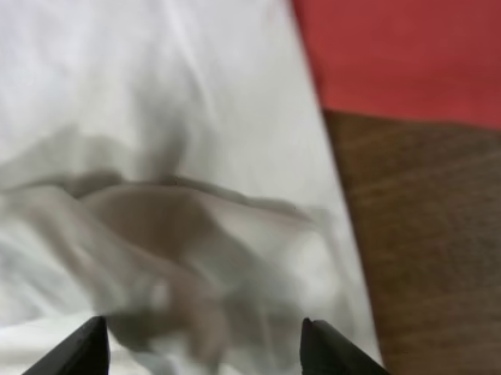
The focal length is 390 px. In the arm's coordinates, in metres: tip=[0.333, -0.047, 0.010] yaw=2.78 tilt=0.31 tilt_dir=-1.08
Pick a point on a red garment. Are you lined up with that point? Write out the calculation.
Red garment: pixel (472, 51)
Spot straight below the gripper: (231, 294)
Offset right in the picture ≈ 0.054 m
Offset up in the picture ≈ 0.066 m
Picture right, in the arm's axes = (cos(yaw), sin(yaw)) = (cos(2.78), sin(2.78)) = (-0.935, 0.354)
Picture up, in the arm's axes = (-sin(yaw), cos(yaw)) = (-0.354, -0.935)
Move = offset right × picture right + offset up × picture up = 0.054 × (-0.935, 0.354) + 0.066 × (-0.354, -0.935) = (-0.074, -0.043) m
New position = tip + move = (0.333, -0.047) + (-0.074, -0.043) = (0.259, -0.090) m
Distance to move = √((-0.074)² + (-0.043)²) = 0.086 m
Lined up (within 0.02 m)? 0.086 ≥ 0.02, so no
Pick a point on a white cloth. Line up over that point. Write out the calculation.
White cloth: pixel (31, 90)
Spot straight below the gripper: (231, 294)
Offset right in the picture ≈ -0.065 m
Offset up in the picture ≈ 0.059 m
Picture right, in the arm's axes = (cos(yaw), sin(yaw)) = (cos(2.78), sin(2.78)) = (-0.935, 0.354)
Picture up, in the arm's axes = (-sin(yaw), cos(yaw)) = (-0.354, -0.935)
Move = offset right × picture right + offset up × picture up = -0.065 × (-0.935, 0.354) + 0.059 × (-0.354, -0.935) = (0.040, -0.078) m
New position = tip + move = (0.333, -0.047) + (0.040, -0.078) = (0.373, -0.125) m
Distance to move = √(0.040² + (-0.078)²) = 0.088 m
Lined up already (within 0.02 m)? 0.088 ≥ 0.02, so no
